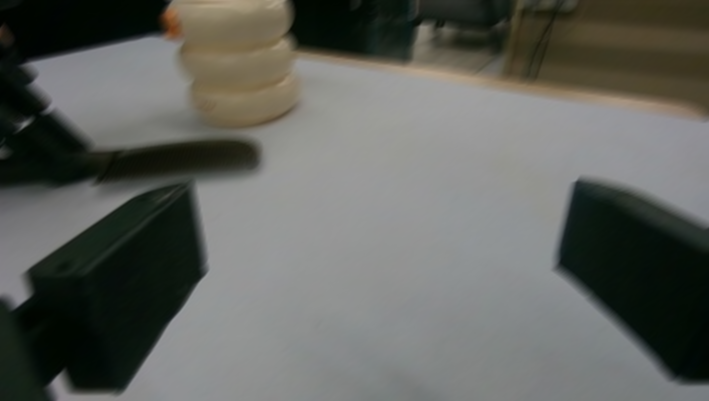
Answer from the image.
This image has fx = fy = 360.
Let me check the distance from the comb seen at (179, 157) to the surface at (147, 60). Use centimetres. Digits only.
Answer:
35.7
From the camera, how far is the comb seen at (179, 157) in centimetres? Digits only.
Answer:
26.3
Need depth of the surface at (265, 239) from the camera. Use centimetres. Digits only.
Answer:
20.4
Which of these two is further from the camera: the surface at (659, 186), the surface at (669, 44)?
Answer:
surface at (669, 44)
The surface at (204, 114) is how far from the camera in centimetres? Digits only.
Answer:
32.3
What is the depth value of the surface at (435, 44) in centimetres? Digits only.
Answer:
338.6
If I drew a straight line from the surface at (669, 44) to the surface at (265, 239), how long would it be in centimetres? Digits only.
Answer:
146.2
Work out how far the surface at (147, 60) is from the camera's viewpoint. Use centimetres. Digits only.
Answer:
52.4
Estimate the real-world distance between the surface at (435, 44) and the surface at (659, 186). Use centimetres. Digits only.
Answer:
352.5
